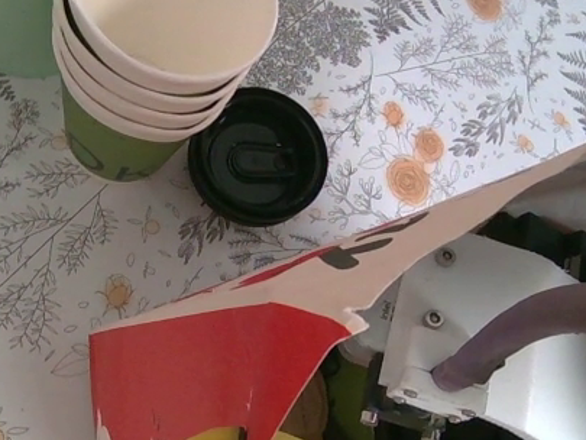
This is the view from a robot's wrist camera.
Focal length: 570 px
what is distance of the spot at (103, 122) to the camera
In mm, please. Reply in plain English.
The depth of the spot at (103, 122) is 256 millimeters.
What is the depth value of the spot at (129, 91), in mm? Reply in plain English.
The z-distance from the camera to the spot at (129, 91) is 227 millimeters.
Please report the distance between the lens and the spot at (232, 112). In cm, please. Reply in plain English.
The spot at (232, 112) has a depth from the camera of 36.9 centimeters.
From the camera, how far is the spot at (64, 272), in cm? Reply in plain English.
The spot at (64, 272) is at a depth of 32.1 centimeters.
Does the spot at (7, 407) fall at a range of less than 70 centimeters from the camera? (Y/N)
Y.
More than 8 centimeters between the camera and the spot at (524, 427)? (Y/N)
Y.
